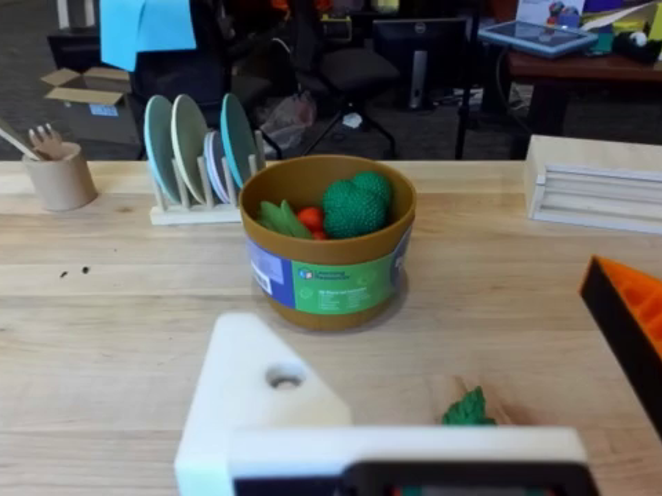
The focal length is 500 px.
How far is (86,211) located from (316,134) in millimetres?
2393

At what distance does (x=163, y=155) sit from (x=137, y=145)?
8.531 ft

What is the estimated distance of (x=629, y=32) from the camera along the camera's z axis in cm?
141.3

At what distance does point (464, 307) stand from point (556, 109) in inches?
50.96

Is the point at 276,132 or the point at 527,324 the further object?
the point at 276,132

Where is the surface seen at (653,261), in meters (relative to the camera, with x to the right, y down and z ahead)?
(0.311, 0.013, 0.472)

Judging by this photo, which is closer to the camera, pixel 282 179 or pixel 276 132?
pixel 282 179

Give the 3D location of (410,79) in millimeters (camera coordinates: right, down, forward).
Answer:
(503, -1066, 3162)

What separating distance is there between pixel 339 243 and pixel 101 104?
276.7cm

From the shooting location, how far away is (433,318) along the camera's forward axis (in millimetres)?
417

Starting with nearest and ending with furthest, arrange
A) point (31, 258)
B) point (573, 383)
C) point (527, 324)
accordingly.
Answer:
1. point (573, 383)
2. point (527, 324)
3. point (31, 258)

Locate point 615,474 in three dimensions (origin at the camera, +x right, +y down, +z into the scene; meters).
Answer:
(0.176, 0.140, 0.301)

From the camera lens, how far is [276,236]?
349 millimetres

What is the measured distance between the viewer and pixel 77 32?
3.137 metres

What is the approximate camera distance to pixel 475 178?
61.7 centimetres

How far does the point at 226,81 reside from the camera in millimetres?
1952

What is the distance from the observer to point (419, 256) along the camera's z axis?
48.8cm

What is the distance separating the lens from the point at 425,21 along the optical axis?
2979mm

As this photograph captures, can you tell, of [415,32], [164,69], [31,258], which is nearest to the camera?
[31,258]

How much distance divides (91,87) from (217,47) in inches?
54.67

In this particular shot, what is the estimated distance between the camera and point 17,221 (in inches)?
22.15

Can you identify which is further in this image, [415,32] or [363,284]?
[415,32]

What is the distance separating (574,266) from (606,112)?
10.285 feet
